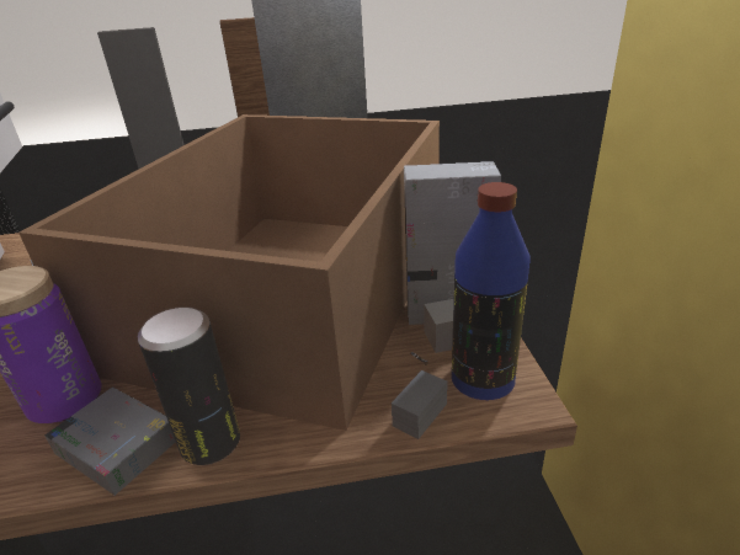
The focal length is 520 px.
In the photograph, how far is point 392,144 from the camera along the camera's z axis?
731 mm

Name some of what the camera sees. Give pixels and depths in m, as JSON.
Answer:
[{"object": "block", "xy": [419, 404], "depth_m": 0.455}, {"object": "box", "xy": [112, 439], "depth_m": 0.445}, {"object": "bottle", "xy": [489, 297], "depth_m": 0.433}, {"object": "can", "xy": [191, 384], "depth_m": 0.398}]

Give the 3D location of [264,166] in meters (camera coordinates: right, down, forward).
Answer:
(-0.165, -0.172, 0.815)

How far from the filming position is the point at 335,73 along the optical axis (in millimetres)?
2406

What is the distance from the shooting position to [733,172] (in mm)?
675

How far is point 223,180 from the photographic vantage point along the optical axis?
2.445 feet

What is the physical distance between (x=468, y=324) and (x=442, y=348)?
0.105 metres

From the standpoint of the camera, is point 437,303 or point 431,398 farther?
point 437,303

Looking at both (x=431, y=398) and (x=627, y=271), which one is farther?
(x=627, y=271)

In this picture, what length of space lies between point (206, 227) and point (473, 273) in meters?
0.430

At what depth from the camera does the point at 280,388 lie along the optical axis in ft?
1.543

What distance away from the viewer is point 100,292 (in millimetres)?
479

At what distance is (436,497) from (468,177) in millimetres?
1147

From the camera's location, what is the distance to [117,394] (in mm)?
493

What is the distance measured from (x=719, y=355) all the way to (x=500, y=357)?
18.36 inches

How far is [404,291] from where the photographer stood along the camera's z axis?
626 millimetres

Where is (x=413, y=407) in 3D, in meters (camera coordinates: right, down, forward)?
(0.038, 0.113, 0.452)

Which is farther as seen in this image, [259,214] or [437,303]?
[259,214]
